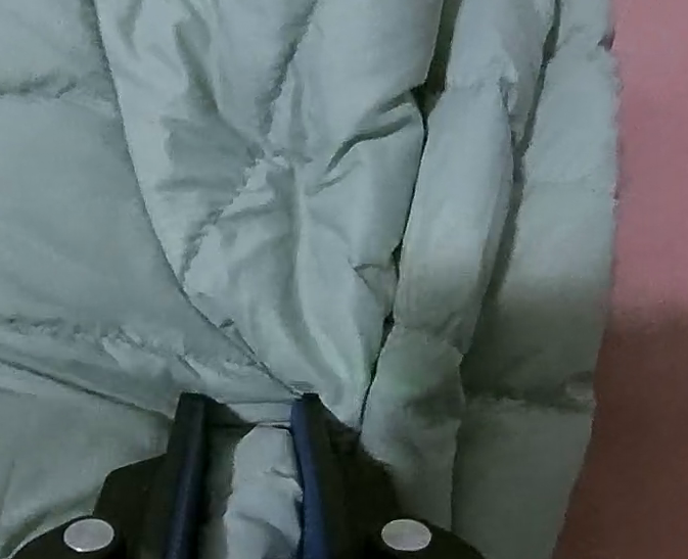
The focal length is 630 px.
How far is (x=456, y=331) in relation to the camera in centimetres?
11.0

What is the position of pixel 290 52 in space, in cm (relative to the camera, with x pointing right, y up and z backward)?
(-1.0, 4.6, -12.3)

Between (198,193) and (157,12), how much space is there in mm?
44

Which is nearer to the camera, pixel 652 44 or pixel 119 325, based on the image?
pixel 119 325

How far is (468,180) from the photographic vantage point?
0.389ft

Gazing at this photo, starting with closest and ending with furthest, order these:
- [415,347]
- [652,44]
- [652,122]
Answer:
[415,347], [652,122], [652,44]

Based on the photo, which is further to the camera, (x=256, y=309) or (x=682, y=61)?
(x=682, y=61)

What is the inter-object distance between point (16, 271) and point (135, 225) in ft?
0.08

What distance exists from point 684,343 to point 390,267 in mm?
114

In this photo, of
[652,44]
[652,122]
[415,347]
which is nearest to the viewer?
[415,347]

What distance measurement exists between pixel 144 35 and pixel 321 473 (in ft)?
0.31

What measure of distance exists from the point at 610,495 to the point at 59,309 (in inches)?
5.35

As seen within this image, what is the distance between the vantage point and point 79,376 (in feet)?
0.34

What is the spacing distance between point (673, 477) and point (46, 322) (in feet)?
0.51

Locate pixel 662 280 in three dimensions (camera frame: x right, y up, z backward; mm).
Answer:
(102, -1, -184)

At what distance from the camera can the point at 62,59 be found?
0.12 metres

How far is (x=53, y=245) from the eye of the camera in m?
0.11

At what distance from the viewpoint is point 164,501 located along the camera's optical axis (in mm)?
81

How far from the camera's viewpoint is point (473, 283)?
11.2cm

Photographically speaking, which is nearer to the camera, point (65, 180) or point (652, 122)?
point (65, 180)

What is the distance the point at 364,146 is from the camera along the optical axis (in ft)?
0.39

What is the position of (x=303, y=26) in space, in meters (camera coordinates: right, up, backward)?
(-0.007, 0.052, -0.124)

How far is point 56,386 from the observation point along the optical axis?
0.10 meters
